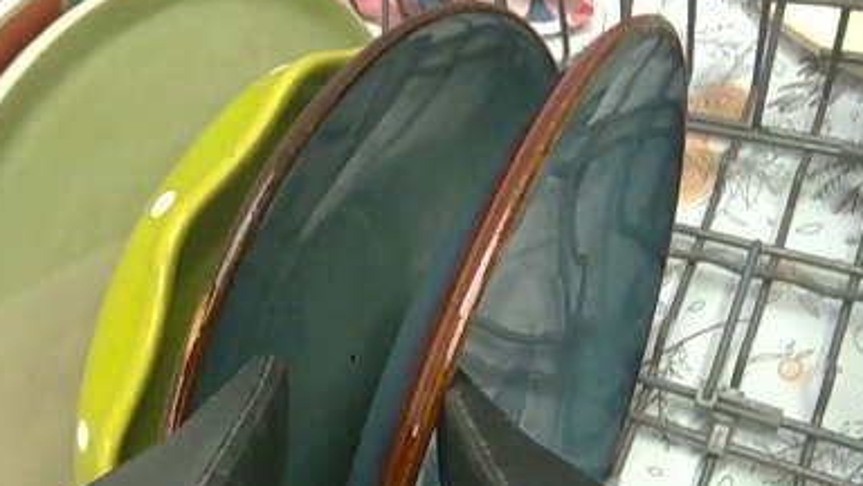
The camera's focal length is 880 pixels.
Input: Which way, up or down in the image, would the dish rack at column 828, row 473 have to slide to end up at the plate at column 50, row 174?
Output: up
Input: Name the horizontal direction in the image that the dish rack at column 828, row 473 should be moved to align with the gripper.
Output: left
Input: I need the plate at column 50, row 174 at the dish rack at column 828, row 473. Do I move it left or right in the picture?
Output: right
Input: The dish rack at column 828, row 473 is the target. Does the plate at column 50, row 174 need to go farther from the camera or closer to it to reach it? Answer with one word.
Output: farther
